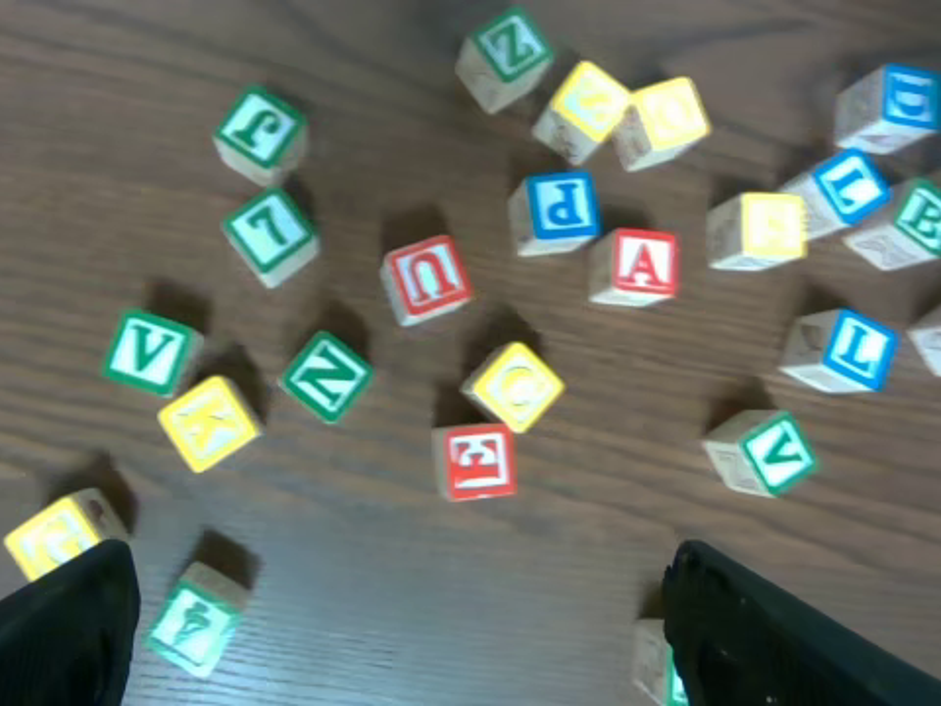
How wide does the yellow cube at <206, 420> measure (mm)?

Roughly 32 millimeters.

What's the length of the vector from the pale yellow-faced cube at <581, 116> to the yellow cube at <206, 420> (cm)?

About 21.4 centimeters, straight-line.

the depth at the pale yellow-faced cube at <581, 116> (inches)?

The camera is 11.5 inches from the pale yellow-faced cube at <581, 116>.

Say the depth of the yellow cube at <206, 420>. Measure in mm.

262 millimeters from the camera.

